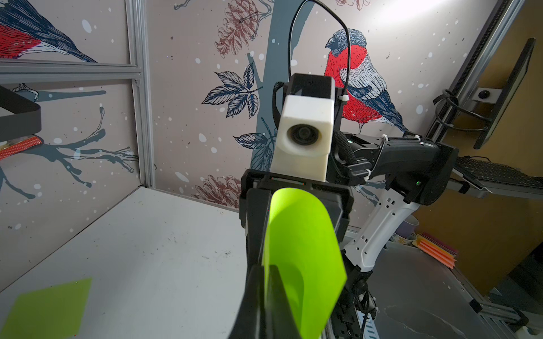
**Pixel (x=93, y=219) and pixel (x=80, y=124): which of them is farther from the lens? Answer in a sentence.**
Comparing pixel (x=93, y=219) with pixel (x=80, y=124), the object at greater depth is pixel (x=93, y=219).

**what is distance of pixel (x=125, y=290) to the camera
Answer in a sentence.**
Pixel (x=125, y=290) sits 451 millimeters from the camera.

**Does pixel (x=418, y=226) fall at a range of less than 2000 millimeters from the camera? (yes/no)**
yes

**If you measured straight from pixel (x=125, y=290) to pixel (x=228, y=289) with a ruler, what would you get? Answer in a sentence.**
distance from pixel (x=125, y=290) to pixel (x=228, y=289) is roughly 241 millimeters

